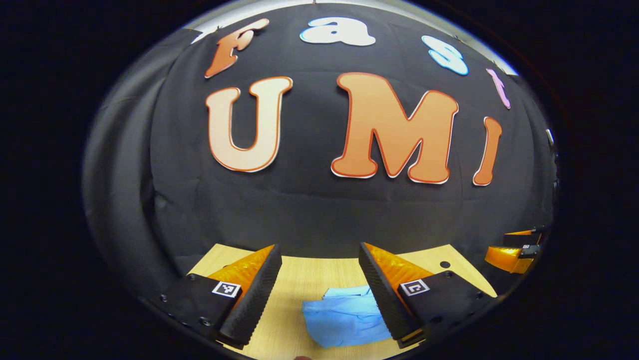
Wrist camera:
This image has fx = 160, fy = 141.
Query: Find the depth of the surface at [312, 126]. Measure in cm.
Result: 35.8 cm
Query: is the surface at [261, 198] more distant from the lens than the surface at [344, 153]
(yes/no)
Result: yes
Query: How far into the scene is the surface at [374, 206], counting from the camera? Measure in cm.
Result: 41.1 cm
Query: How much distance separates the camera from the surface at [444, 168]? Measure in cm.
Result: 35.2 cm
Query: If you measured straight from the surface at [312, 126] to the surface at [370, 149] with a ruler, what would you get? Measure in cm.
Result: 15.1 cm
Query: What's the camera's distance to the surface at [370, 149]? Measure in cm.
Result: 35.9 cm
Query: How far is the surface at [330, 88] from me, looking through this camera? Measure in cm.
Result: 32.3 cm
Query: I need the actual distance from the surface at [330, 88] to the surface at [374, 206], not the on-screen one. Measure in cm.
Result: 36.4 cm
